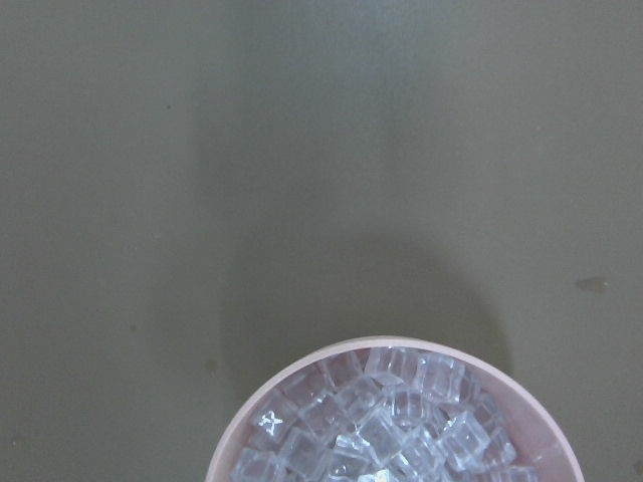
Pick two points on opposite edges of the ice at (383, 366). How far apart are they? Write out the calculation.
Real size: about 3.0 cm
Edge pixels: (366, 366), (416, 366)
Apparent size = 416 - 366 = 50 px
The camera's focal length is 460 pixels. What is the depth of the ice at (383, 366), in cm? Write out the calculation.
Depth = focal length * real size / apparent size = 460 * 3.0 / 50 = 27.6 cm
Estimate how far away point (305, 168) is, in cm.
33.4
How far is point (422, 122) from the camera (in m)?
0.327
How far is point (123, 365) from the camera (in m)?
0.348
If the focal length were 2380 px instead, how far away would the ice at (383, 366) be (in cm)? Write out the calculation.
Depth = focal length * real size / apparent size = 2380 * 3.0 / 50 = 142.8 cm
